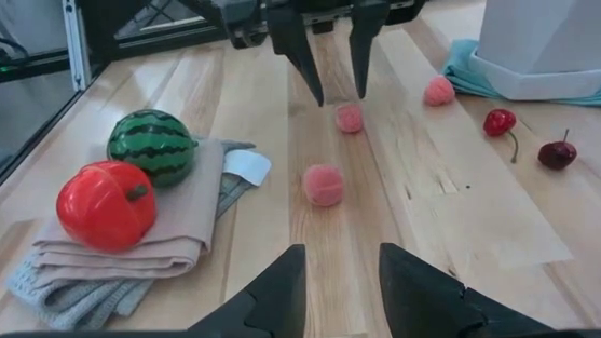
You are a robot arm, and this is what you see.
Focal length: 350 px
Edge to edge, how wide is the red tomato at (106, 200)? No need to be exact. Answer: About 6cm across.
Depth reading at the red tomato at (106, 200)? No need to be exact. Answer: Maybe 21cm.
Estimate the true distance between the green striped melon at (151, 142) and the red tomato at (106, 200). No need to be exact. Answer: roughly 6cm
